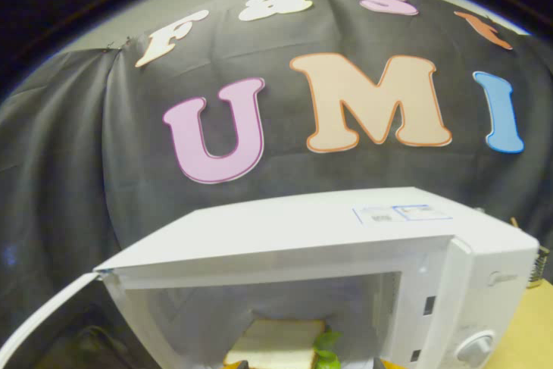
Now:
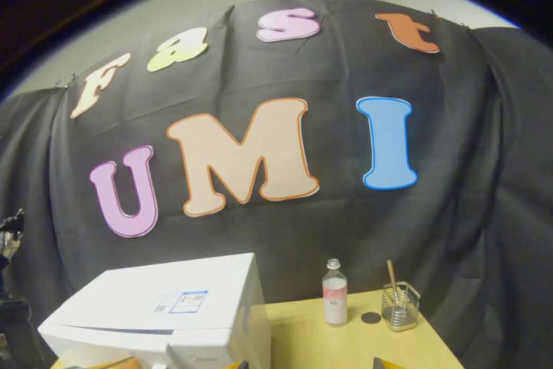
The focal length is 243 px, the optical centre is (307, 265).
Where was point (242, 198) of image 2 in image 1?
[378, 138]
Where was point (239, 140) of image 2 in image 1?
[375, 82]
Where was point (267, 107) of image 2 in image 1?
[397, 60]
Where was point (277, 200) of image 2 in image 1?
[412, 145]
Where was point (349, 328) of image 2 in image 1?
hidden
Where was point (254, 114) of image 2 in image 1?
[387, 63]
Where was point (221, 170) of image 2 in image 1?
[356, 106]
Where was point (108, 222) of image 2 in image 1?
[184, 167]
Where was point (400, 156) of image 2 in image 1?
[511, 125]
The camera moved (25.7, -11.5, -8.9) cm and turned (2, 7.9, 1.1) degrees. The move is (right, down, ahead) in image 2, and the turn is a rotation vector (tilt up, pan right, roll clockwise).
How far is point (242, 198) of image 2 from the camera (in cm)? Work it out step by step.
In image 1: (378, 138)
Lens distortion: too large to triangulate
Depth ≈ 58.2 cm
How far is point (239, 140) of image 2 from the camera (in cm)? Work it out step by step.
In image 1: (375, 82)
Lens distortion: too large to triangulate
Depth ≈ 50.6 cm
